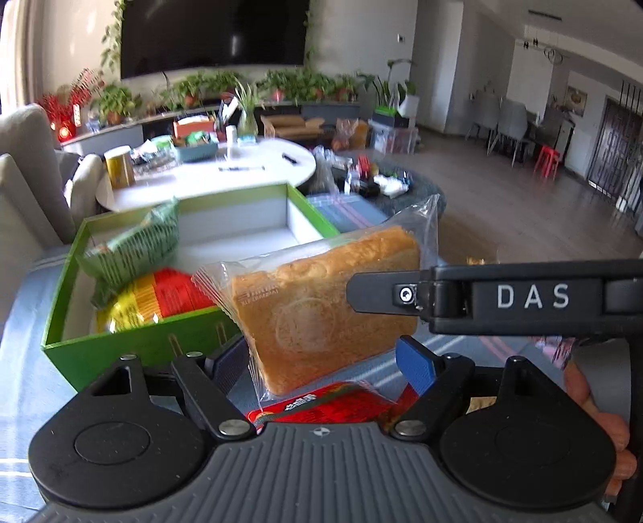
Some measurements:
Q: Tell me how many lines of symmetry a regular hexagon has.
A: A regular hexagon has six lines of symmetry.
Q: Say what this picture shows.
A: A black gripper is holding a clear-wrapped piece of bread beside an open green box of snack packets in a living room.
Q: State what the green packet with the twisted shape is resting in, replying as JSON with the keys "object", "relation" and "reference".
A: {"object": "green packet", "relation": "in", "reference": "open box"}
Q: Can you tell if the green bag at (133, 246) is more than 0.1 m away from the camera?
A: Yes
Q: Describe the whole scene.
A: In the foreground, a black gripper holds a packaged piece of bread over a blue striped cloth, next to an open green box with colourful packets inside. Behind it are a white round table covered with assorted items, a grey armchair, and a row of potted plants beneath a large wall-mounted screen. To the right, a wooden floor leads to a dining area with chairs and a small red stool.
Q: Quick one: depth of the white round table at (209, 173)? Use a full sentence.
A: In camera coordinates, the white round table at (209, 173) has a depth of 0.84 m.
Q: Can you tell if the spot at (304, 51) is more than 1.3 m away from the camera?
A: Yes
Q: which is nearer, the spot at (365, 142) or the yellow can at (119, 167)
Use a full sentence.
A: Checking the spot at (365, 142) against the yellow can at (119, 167), the one with less depth is the yellow can at (119, 167).
